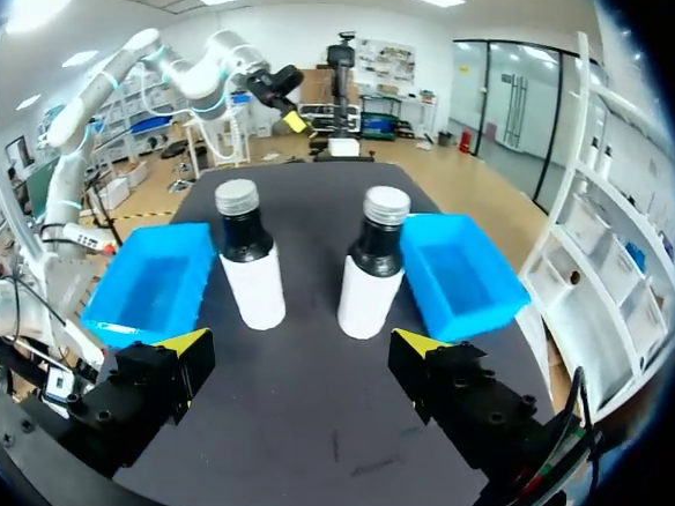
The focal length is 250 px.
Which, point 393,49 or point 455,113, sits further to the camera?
point 455,113

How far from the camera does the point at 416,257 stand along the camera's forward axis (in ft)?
1.17

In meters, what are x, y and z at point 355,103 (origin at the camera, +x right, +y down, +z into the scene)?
(0.318, -2.226, 3.159)

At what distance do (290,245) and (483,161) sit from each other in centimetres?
435.3

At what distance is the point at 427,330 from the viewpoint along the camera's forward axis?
331 millimetres

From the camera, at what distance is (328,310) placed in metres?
0.35

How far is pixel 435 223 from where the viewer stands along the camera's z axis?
44.4 cm

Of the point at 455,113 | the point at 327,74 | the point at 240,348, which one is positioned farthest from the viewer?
the point at 455,113

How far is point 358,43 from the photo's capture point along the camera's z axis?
10.080ft

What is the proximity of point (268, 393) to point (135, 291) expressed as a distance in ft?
0.97

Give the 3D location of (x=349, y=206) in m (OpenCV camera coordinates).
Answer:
(0.030, -0.111, 0.576)

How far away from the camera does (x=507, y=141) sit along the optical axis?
288.2 cm

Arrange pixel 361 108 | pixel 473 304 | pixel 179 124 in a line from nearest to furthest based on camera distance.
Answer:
1. pixel 473 304
2. pixel 179 124
3. pixel 361 108

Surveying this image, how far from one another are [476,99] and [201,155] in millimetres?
4531

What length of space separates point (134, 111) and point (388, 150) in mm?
4333

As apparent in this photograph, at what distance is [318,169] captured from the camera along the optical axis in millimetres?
735

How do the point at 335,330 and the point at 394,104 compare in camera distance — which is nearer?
the point at 335,330

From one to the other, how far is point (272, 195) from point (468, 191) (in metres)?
2.65

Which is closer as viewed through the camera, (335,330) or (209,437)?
(209,437)

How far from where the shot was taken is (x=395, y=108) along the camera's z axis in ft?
12.32

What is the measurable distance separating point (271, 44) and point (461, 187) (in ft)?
12.09

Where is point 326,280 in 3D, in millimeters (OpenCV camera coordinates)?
(-18, 44, 396)

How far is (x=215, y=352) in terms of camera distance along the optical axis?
0.908 feet
